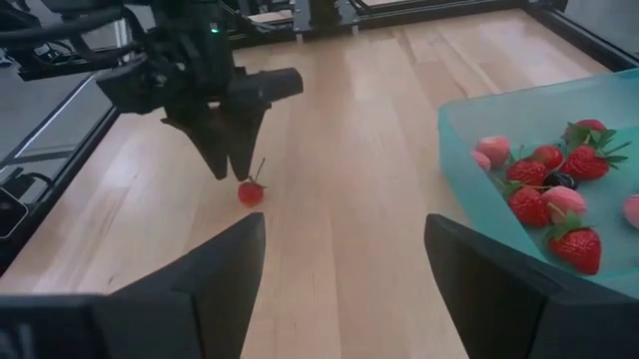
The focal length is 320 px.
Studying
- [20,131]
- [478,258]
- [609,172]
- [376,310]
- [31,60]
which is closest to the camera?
[478,258]

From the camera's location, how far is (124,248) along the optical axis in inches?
12.59

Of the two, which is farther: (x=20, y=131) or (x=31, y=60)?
(x=20, y=131)

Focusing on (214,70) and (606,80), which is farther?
(606,80)

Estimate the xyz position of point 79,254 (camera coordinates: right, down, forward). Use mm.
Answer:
(-241, 77, 322)

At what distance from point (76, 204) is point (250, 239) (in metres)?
0.395

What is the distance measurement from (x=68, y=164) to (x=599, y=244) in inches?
22.96

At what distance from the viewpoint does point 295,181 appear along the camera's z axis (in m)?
0.357

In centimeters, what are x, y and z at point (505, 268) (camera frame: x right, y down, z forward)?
(3.9, 1.9, 6.8)

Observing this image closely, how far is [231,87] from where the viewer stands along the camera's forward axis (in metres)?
0.264

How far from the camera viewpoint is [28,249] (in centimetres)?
33.7

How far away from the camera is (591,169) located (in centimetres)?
28.3

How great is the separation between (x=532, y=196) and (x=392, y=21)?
18.72 inches

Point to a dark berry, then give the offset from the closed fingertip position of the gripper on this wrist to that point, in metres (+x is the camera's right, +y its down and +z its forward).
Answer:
(559,181), offset (0.198, -0.015, 0.170)

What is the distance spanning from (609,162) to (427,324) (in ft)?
0.720

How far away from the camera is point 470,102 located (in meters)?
0.303

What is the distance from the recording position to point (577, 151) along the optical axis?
0.291 metres

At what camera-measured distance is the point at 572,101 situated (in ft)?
1.026
